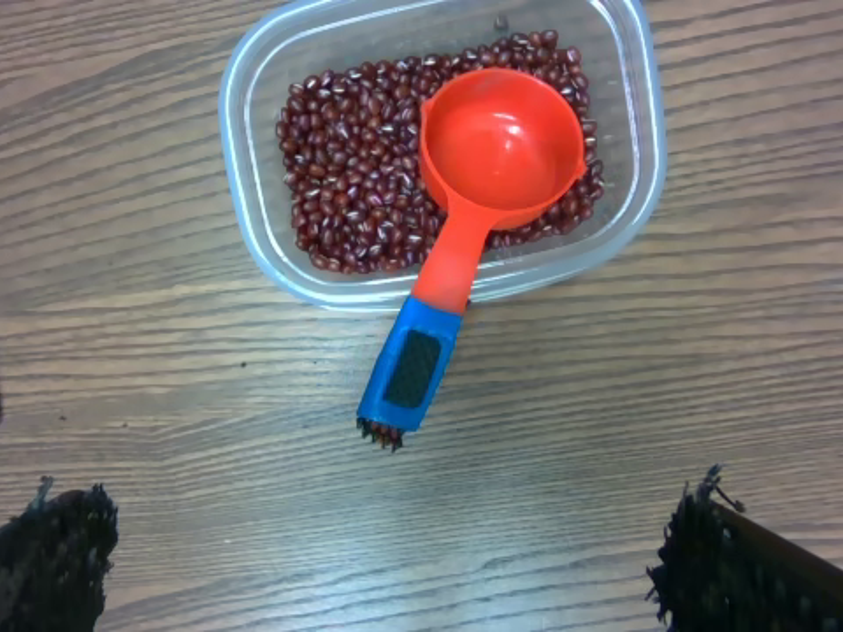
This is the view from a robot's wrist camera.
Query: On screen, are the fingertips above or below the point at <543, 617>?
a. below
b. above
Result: b. above
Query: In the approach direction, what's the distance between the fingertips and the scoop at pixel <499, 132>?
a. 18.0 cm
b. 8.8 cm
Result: a. 18.0 cm
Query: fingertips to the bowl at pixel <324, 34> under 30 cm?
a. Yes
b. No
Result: a. Yes
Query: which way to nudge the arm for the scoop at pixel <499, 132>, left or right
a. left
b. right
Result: b. right
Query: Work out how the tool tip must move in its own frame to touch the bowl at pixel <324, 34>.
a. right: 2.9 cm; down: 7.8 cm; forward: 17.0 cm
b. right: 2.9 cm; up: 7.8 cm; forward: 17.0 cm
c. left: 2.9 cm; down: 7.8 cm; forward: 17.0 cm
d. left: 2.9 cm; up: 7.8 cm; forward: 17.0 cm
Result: d. left: 2.9 cm; up: 7.8 cm; forward: 17.0 cm
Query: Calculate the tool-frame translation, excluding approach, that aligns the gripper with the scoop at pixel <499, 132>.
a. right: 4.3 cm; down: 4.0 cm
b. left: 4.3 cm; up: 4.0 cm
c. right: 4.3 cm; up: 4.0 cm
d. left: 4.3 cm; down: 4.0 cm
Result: c. right: 4.3 cm; up: 4.0 cm
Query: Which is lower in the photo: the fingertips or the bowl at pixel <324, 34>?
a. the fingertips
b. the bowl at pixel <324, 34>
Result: a. the fingertips
